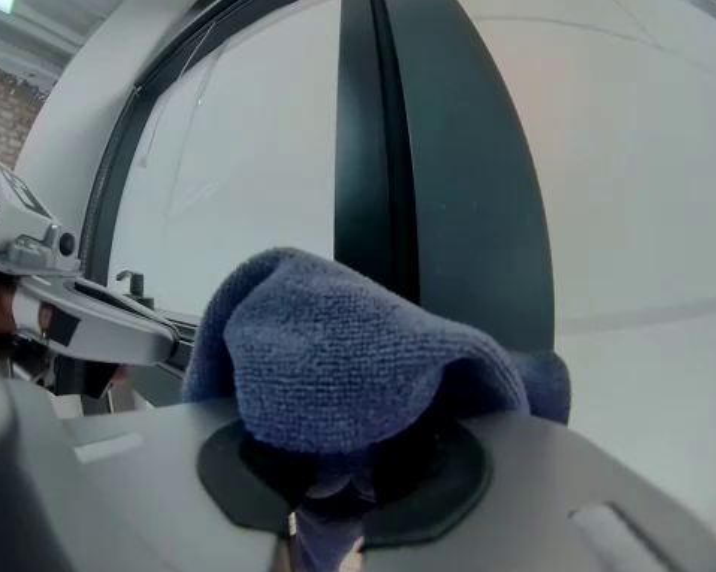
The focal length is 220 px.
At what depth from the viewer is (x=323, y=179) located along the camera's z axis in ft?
0.74

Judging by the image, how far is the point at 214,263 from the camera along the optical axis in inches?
10.83

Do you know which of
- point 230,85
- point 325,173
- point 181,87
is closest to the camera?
point 325,173

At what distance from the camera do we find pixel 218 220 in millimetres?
279

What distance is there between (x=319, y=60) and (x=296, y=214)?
0.26 meters

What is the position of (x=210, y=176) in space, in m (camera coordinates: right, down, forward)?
(-0.237, -0.172, 0.297)

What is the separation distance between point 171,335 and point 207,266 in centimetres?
19.3

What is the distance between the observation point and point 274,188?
0.25 metres

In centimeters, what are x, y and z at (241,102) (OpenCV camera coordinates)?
(-20.2, -31.7, 29.3)

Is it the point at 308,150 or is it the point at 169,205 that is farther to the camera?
the point at 169,205

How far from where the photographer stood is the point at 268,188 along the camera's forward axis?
0.25m

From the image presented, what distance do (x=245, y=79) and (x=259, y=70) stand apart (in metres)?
0.03

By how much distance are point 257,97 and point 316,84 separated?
116mm

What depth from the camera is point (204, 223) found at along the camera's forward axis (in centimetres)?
29.1

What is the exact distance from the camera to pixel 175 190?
1.096ft

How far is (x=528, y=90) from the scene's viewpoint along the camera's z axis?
0.15m

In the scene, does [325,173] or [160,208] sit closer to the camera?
[325,173]
